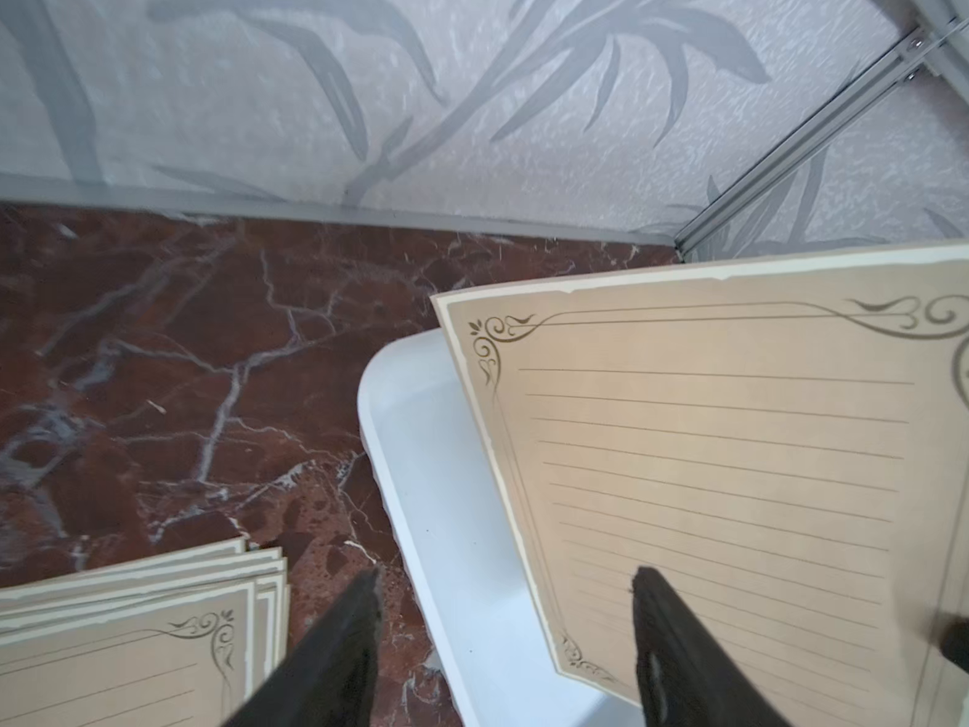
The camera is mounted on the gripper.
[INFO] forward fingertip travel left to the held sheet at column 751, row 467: 0.046 m
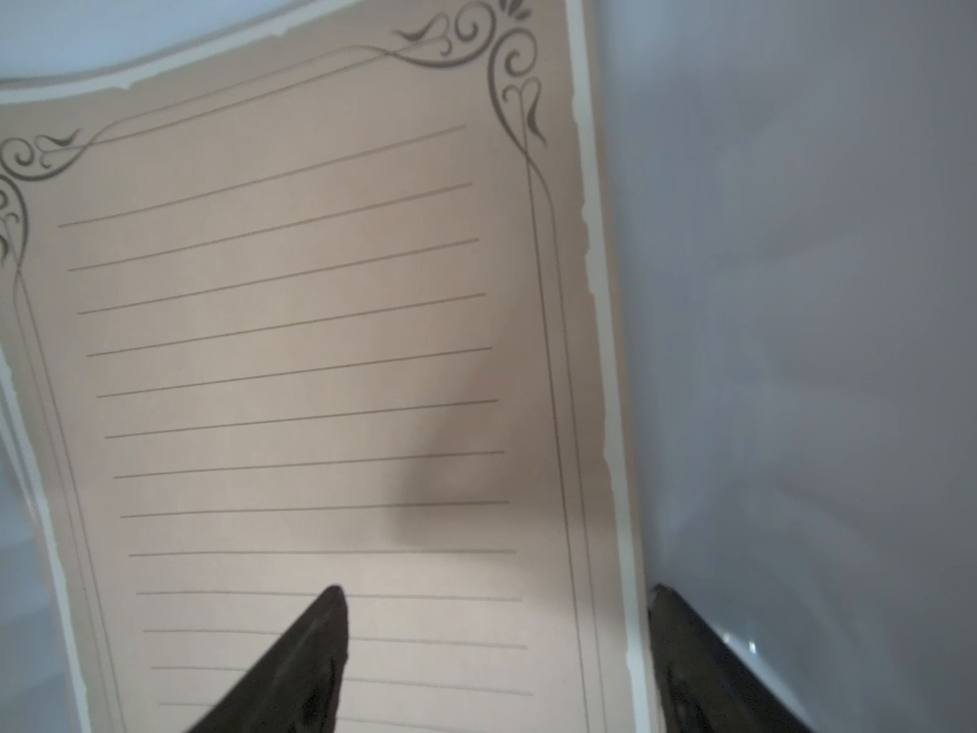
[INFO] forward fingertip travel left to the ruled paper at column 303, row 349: 0.036 m
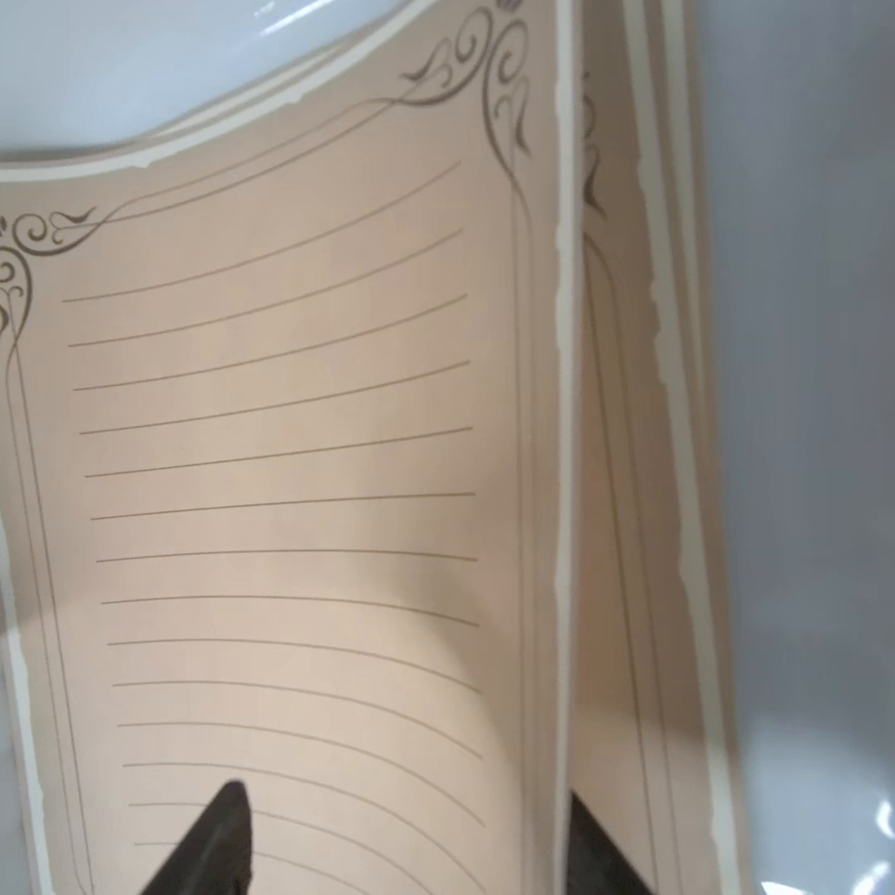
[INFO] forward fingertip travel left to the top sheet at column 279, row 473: 0.064 m
